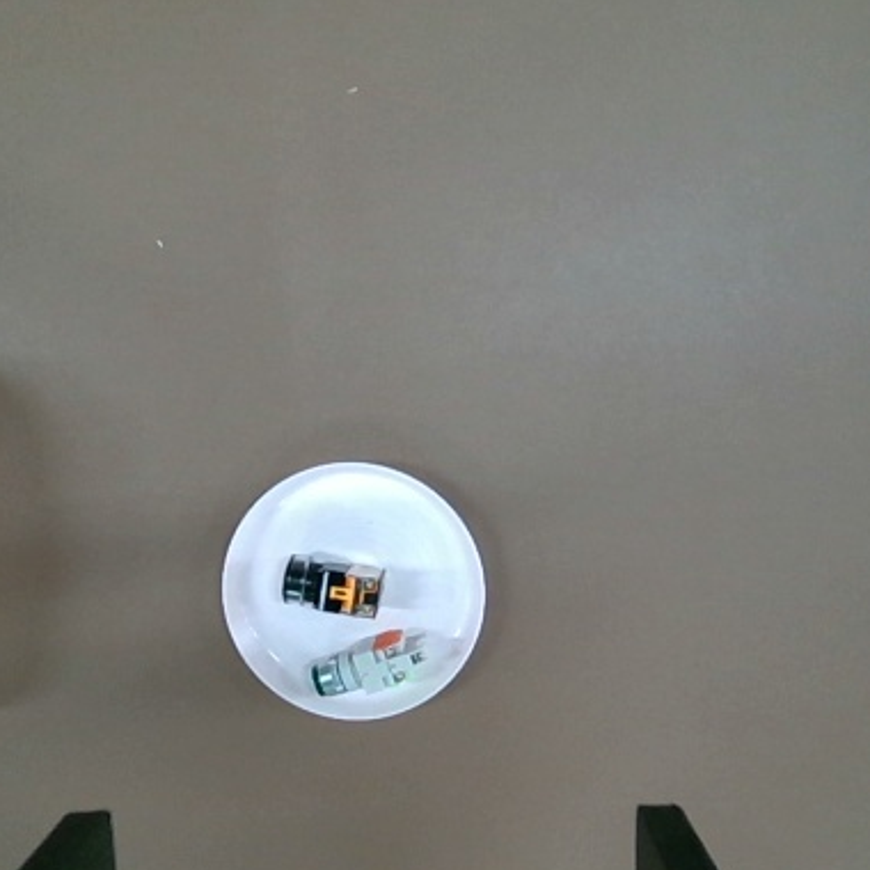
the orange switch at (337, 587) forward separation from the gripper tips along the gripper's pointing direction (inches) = 17.3
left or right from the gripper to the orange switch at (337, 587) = left
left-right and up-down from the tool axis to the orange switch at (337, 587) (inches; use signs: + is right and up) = -2.0, -1.9
